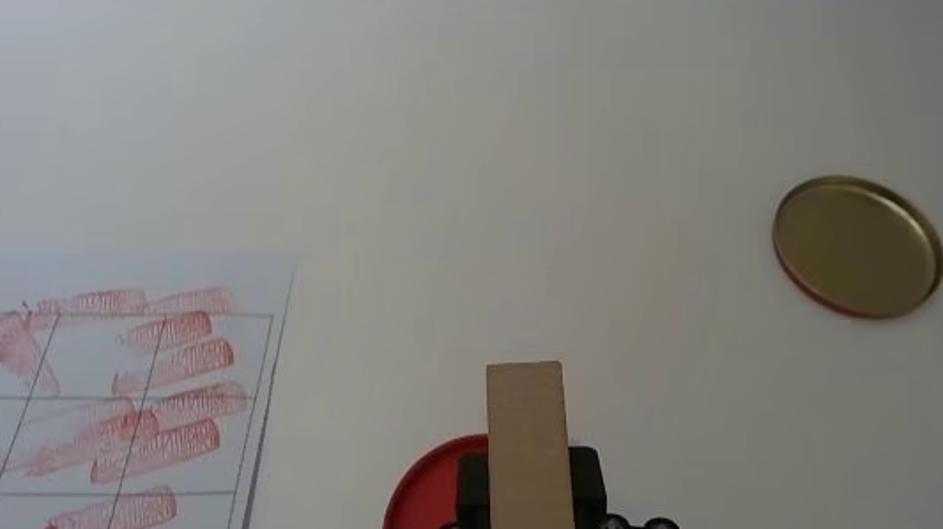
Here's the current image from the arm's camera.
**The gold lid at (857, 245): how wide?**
6.7 cm.

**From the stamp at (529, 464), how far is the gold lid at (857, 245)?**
19.1 cm.

